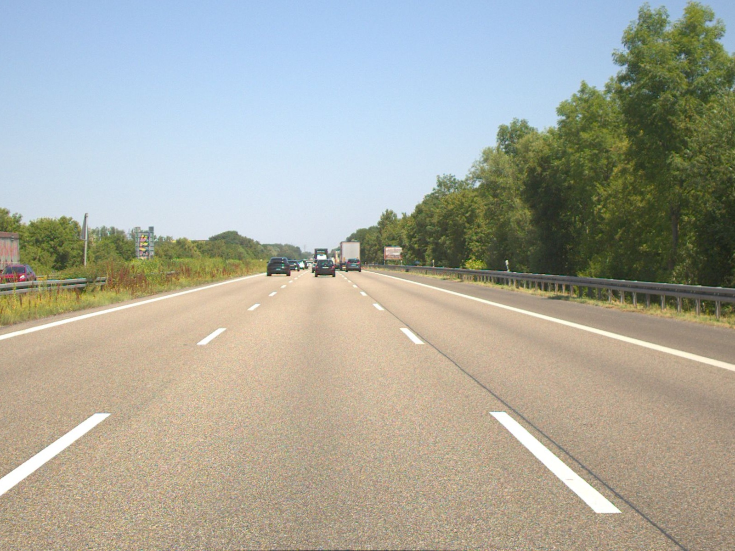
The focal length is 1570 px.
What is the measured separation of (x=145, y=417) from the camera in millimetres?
14626

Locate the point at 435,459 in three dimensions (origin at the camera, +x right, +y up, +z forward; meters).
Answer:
(0.51, -1.36, 11.68)

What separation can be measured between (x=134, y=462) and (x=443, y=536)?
3.64 meters

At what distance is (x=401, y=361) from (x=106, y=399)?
680 centimetres

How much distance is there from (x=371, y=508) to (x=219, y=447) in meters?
3.16

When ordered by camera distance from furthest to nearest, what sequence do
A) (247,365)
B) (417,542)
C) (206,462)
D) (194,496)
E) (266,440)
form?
(247,365), (266,440), (206,462), (194,496), (417,542)

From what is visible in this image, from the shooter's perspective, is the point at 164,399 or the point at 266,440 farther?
the point at 164,399

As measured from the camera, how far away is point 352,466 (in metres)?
11.3

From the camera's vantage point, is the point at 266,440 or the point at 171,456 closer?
the point at 171,456

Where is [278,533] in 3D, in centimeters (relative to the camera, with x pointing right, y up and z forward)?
(-49, -141, 865)

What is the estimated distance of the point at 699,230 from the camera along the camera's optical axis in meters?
52.6

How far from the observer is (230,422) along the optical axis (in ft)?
46.6

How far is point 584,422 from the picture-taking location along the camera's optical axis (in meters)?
14.2

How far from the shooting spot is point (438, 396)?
17.0 metres

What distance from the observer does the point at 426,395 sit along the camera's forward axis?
1706 cm

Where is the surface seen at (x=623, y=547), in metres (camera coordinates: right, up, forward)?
(1.32, -1.39, 8.17)

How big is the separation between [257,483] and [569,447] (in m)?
3.09

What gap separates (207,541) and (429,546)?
1.17 metres

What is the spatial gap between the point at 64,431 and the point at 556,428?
425cm

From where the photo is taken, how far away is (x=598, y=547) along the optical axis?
8.18m

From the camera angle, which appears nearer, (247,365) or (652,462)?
(652,462)

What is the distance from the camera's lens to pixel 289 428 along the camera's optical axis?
541 inches

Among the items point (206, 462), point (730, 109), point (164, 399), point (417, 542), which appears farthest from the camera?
point (730, 109)
